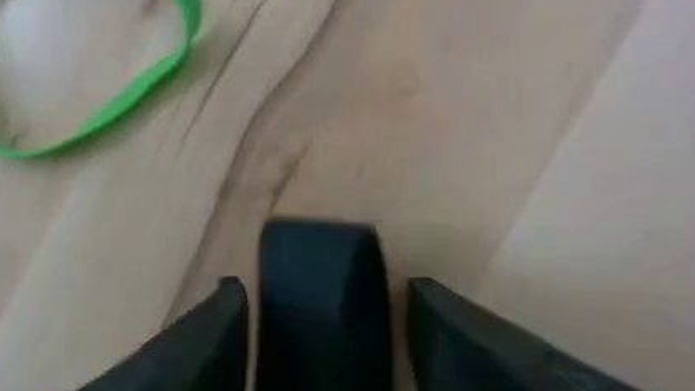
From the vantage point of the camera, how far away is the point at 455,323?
87 mm

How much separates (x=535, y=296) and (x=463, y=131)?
0.03 metres

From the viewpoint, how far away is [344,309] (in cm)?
9.0

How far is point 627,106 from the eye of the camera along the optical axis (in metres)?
0.10

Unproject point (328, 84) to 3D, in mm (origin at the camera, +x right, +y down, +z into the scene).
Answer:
(-4, -22, 107)

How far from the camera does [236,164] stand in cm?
10.7

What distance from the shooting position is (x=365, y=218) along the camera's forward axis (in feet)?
0.34

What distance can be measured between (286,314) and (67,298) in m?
0.05

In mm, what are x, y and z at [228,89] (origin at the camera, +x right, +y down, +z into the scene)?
(-24, -21, 108)

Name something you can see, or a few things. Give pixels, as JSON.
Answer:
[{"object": "black rubber band", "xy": [323, 353]}, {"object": "green band", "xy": [67, 44]}]

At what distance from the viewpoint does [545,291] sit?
102 millimetres

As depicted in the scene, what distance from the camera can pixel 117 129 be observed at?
0.11 metres

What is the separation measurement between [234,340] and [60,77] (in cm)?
7.0

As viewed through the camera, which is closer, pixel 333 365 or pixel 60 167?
pixel 333 365

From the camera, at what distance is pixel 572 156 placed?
103 millimetres

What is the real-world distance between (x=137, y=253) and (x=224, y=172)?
0.03 meters
